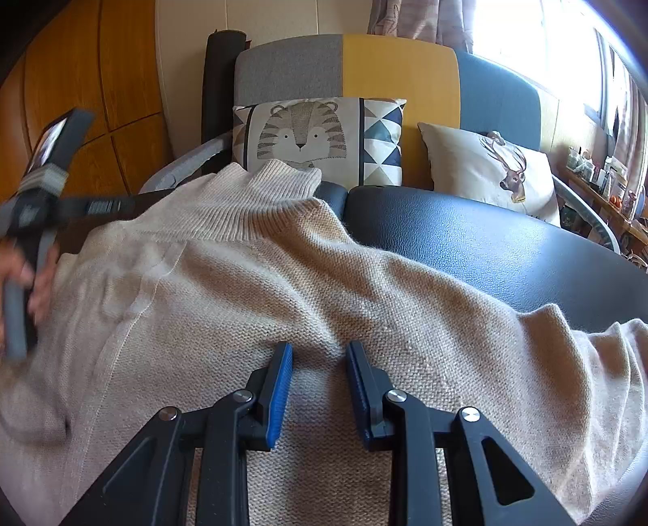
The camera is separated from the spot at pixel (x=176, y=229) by 19.9 cm.
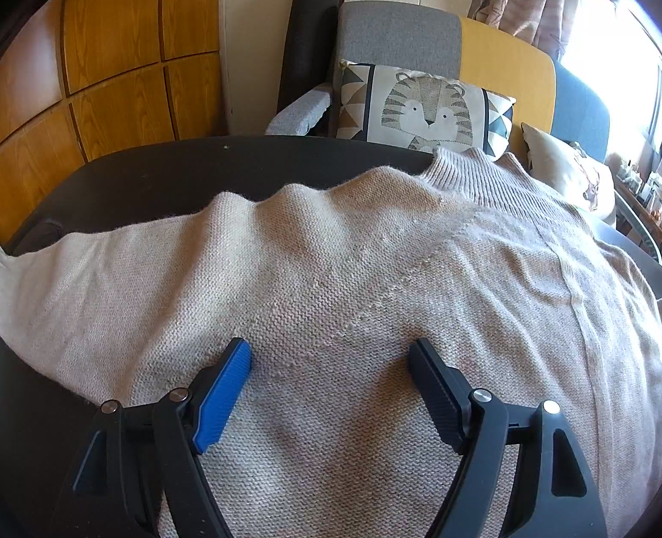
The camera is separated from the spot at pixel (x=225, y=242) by 14.5 cm.
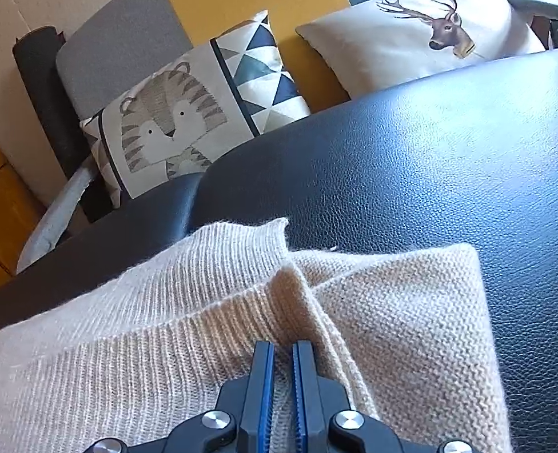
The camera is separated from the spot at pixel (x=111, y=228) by 35.8 cm.
